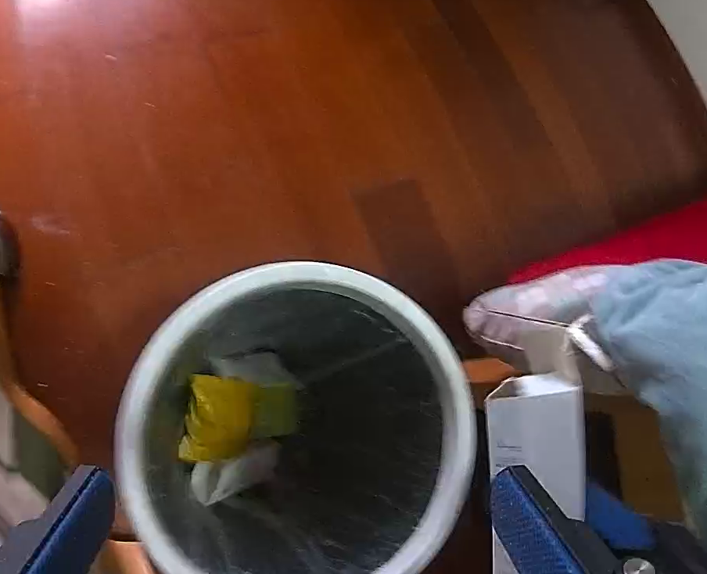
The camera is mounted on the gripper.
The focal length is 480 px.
Distance from camera: which is greater, pixel (281, 171) or pixel (339, 460)?
Options: pixel (281, 171) | pixel (339, 460)
pixel (281, 171)
Tell me how far into the scene pixel (63, 227) sits, measured from the camera.
Options: 19.2 inches | 10.7 inches | 3.4 inches | 6.0 inches
19.2 inches
Could you figure out which of pixel (166, 495) and pixel (109, 400) is farther away?
Options: pixel (109, 400) | pixel (166, 495)
pixel (109, 400)
How far are pixel (644, 217) and pixel (339, 460) from each other?
Options: 10.2 inches | 36.5 inches | 5.4 inches | 19.3 inches
36.5 inches
